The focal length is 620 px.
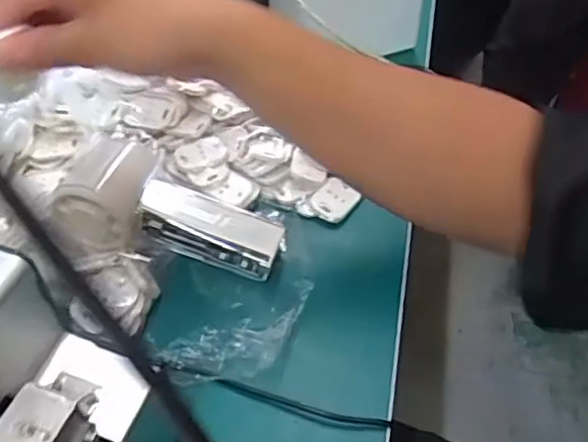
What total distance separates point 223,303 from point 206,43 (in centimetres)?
18.1

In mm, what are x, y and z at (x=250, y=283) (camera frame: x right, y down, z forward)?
(-29, 41, 438)

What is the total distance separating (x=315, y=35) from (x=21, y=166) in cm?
28.8

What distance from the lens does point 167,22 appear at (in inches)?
13.24

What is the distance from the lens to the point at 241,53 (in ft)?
1.162

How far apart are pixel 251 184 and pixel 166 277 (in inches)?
3.83

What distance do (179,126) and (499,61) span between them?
0.869m

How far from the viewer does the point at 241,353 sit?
40.0 cm

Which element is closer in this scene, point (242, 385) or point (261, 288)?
point (242, 385)

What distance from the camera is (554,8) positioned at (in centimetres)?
98.8

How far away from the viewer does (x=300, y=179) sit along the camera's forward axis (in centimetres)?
48.0

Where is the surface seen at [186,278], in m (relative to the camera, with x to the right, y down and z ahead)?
(-0.073, 0.037, 0.442)

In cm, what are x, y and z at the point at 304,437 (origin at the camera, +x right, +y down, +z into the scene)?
(0.7, 12.5, 38.3)

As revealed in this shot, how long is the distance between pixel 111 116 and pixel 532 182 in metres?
0.329

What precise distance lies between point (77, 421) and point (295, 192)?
0.774 feet

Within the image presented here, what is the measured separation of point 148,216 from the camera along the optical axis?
1.414 ft

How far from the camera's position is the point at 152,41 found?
1.125ft

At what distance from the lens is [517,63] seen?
1.147m

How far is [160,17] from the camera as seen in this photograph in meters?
0.334
